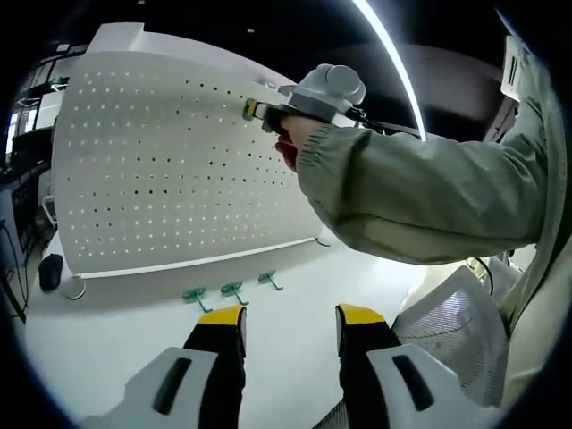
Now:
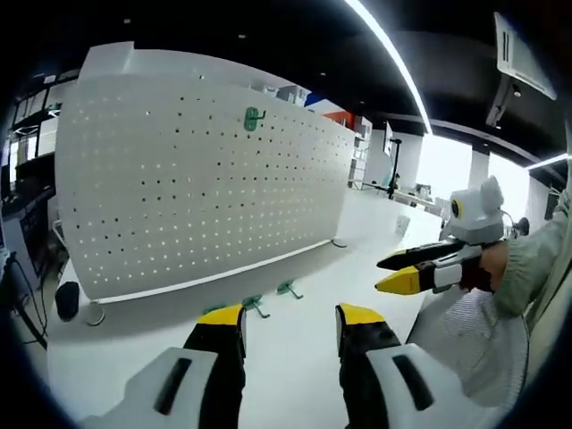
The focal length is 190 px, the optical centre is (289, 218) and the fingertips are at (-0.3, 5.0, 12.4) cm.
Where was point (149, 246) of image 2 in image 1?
[136, 223]
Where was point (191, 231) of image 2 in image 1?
[179, 212]
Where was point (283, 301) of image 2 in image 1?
[264, 291]
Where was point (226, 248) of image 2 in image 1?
[211, 234]
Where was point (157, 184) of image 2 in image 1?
[152, 162]
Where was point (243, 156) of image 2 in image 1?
[238, 145]
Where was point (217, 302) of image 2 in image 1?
[198, 286]
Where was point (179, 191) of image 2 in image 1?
[171, 172]
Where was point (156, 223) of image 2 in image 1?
[146, 201]
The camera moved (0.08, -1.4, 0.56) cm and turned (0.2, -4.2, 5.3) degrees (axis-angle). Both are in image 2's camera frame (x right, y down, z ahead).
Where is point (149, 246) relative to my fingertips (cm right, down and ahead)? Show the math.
Same point in image 1: (136, 223)
Lens distortion: too large to triangulate
Depth ≈ 24.7 cm
Right of the camera ≈ -22.9 cm
Down from the camera ≈ 4.5 cm
From the fingertips = (right, down, depth) - fingertips = (-22.9, 4.5, 24.7) - (-0.3, 5.0, 12.4) = (-22.6, -0.5, 12.3) cm
Between the fingers? no
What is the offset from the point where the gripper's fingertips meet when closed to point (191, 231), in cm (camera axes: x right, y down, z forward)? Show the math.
Same point in image 1: (179, 212)
Lens distortion: too large to triangulate
Depth ≈ 29.5 cm
Right of the camera ≈ -16.8 cm
Down from the camera ≈ 2.1 cm
From the fingertips = (right, down, depth) - fingertips = (-16.8, 2.1, 29.5) - (-0.3, 5.0, 12.4) = (-16.5, -2.9, 17.1) cm
Between the fingers? no
